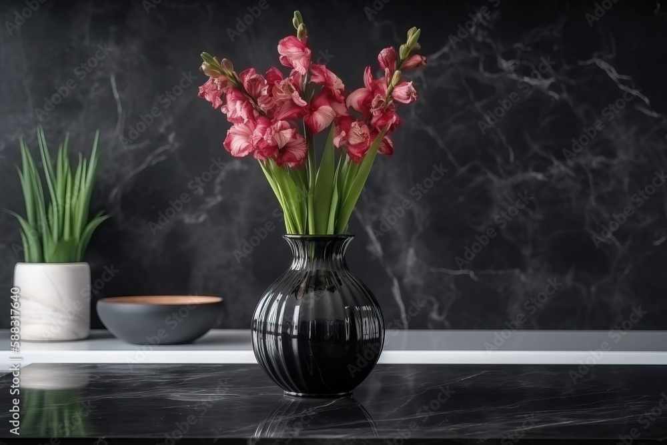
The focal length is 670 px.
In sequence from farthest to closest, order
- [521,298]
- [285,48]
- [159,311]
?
1. [521,298]
2. [159,311]
3. [285,48]

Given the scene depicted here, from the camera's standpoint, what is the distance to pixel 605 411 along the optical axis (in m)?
0.78

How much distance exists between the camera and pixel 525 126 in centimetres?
170

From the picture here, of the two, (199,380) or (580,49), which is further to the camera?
(580,49)

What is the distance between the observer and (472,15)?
1697 millimetres

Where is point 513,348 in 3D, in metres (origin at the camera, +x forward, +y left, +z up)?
(1.45, -0.39, -0.27)

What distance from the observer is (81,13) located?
1705 mm

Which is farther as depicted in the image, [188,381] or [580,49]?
[580,49]

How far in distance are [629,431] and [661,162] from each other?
3.95ft

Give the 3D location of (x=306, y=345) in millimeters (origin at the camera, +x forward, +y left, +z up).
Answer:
(828, 33, -153)

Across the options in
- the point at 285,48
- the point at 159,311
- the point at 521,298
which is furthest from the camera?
the point at 521,298

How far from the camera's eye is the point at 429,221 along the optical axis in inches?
67.1

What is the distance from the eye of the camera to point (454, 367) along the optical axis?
3.67 ft

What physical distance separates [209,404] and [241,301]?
0.90 metres

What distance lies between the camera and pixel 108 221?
5.60 feet

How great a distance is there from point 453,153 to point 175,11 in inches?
31.4

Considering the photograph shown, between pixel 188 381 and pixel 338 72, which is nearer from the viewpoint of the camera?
pixel 188 381

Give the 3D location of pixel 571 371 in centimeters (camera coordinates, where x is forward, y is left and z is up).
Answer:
(107, -38, -24)

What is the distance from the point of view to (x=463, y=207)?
1.70 m

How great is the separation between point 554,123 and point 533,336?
21.3 inches

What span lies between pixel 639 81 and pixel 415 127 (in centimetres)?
58

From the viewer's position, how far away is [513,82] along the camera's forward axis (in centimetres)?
170
